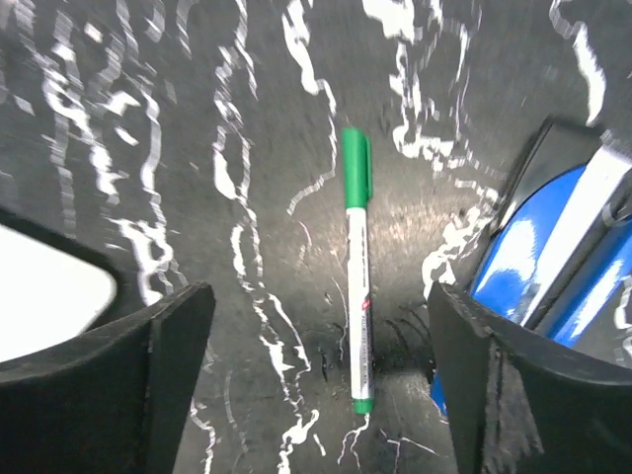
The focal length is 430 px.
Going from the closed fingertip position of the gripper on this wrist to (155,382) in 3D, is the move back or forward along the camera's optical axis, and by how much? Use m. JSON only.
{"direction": "back", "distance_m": 0.042}

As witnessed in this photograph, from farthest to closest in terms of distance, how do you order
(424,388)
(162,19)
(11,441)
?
(162,19)
(424,388)
(11,441)

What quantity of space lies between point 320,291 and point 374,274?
29mm

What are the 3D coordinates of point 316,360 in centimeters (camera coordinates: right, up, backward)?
(0.0, -6.3, -21.8)

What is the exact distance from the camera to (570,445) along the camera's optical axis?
0.202ft

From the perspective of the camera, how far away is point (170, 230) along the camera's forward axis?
0.784 feet

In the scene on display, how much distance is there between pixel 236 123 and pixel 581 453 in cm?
21.8

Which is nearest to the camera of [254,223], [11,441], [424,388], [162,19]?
[11,441]

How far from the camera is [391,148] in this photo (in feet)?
0.727

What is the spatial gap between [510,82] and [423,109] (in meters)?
0.046

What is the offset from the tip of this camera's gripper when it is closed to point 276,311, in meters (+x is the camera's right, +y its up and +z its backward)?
(-0.022, -0.020, -0.075)

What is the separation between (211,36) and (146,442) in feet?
0.712

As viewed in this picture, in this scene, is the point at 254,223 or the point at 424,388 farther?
the point at 254,223

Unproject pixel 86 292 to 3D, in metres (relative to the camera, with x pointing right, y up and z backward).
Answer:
(-0.105, -0.026, -0.201)

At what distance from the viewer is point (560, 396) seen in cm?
6.3

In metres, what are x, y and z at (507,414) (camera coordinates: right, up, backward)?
(0.039, -0.036, -0.085)

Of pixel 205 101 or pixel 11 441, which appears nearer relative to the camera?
pixel 11 441

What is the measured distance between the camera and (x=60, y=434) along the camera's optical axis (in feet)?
0.238

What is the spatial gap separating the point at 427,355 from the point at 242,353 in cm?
9.5

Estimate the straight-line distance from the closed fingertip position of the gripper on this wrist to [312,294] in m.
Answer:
0.073

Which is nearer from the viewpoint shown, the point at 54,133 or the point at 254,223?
the point at 254,223

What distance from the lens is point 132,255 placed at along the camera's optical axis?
24.1 centimetres

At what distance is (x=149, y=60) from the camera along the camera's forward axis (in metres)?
0.251

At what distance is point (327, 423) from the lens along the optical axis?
21.4 centimetres

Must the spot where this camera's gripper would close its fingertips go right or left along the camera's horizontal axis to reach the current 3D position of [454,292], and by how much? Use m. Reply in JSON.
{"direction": "right", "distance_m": 0.042}

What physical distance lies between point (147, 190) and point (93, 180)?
0.112 feet

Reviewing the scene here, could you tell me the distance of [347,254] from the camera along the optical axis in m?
0.221
